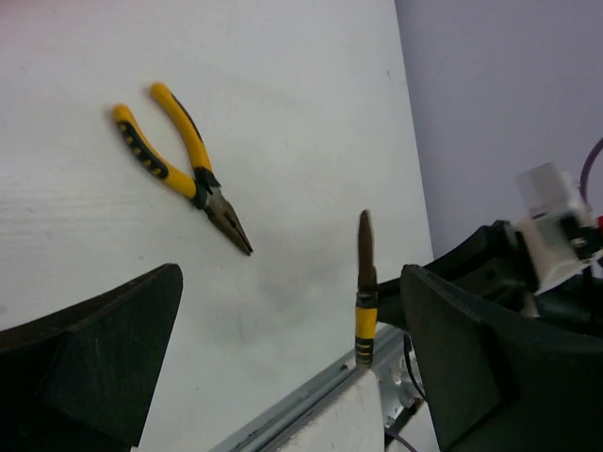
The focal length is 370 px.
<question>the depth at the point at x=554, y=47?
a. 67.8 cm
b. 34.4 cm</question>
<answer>a. 67.8 cm</answer>
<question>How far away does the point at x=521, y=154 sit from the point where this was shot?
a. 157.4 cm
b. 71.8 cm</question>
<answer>b. 71.8 cm</answer>
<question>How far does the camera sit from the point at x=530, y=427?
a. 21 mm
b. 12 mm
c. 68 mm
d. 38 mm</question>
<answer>c. 68 mm</answer>
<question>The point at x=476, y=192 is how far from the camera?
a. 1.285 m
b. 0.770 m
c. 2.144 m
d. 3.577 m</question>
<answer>b. 0.770 m</answer>
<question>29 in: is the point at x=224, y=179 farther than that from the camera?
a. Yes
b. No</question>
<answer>b. No</answer>
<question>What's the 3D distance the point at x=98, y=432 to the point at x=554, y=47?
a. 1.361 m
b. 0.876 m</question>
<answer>b. 0.876 m</answer>
